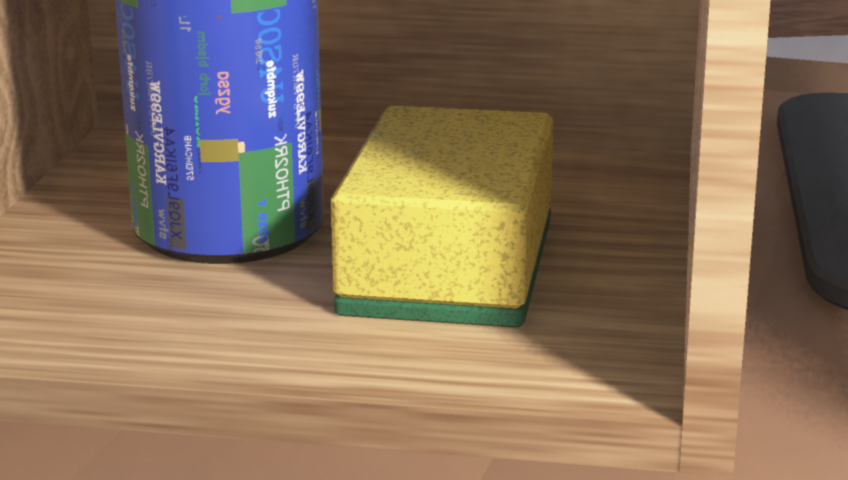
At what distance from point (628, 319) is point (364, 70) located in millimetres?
195

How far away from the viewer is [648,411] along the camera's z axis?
45.4 centimetres

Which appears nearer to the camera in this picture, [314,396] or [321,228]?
[314,396]

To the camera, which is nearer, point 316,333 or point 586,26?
point 316,333

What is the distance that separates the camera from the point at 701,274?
42.8cm

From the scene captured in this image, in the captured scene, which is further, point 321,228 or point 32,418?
point 321,228

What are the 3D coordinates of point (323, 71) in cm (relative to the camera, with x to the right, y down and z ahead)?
(-4.0, -6.7, 66.0)

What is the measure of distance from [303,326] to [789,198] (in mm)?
231

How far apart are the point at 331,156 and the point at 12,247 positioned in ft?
0.454

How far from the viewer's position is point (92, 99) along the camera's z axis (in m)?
0.676

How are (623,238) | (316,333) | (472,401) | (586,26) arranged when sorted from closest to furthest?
(472,401) < (316,333) < (623,238) < (586,26)

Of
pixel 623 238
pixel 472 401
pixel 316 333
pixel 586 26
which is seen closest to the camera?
pixel 472 401

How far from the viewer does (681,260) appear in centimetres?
55.1

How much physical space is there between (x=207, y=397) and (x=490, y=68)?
0.757ft

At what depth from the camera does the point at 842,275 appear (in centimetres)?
55.0

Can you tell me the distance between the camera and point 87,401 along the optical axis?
0.473 metres

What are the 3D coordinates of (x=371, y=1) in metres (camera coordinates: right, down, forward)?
(-0.021, -0.093, 0.646)

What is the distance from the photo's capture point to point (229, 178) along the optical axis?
0.534 meters

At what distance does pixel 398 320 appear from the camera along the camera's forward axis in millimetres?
508

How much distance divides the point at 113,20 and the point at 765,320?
0.956 feet

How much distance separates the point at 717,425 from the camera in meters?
0.444

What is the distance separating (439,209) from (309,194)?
77 millimetres

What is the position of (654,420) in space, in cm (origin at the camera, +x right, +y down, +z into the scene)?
(6.3, 4.9, 44.9)
